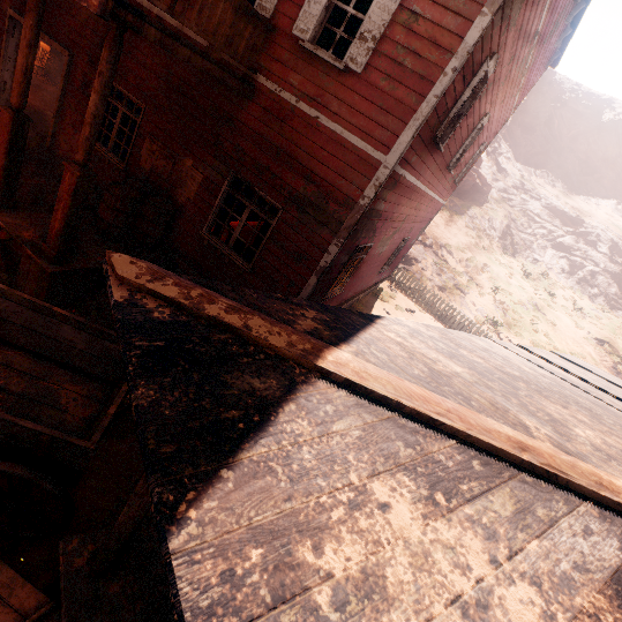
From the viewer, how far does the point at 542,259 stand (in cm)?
3495

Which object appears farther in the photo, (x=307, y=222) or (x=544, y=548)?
(x=307, y=222)

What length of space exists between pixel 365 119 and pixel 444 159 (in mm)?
4482

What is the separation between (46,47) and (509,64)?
15.2 metres

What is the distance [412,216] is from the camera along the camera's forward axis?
11.9 m

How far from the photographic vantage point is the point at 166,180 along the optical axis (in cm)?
809

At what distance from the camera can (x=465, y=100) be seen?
25.2ft

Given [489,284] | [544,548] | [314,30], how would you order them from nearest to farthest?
[544,548] → [314,30] → [489,284]

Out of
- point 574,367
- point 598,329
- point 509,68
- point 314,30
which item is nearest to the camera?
point 314,30

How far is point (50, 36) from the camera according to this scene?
8589 millimetres

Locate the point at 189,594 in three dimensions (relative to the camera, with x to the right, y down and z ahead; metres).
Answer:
(-0.34, 0.80, 1.01)

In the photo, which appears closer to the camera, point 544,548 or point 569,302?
point 544,548

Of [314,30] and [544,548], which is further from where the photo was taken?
[314,30]

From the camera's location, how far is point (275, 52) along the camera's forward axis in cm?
662

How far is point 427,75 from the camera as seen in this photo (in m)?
5.80

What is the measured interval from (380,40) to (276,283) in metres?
4.43

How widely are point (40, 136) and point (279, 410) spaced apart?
464 inches

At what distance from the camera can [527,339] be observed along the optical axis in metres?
22.4

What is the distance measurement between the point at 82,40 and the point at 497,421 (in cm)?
1104

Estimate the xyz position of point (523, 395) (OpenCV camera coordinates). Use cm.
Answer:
(175, 70, 314)

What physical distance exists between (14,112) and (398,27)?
6.17 m

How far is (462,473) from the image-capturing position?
1.73m

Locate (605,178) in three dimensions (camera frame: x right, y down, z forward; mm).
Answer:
(37367, -16857, 49138)
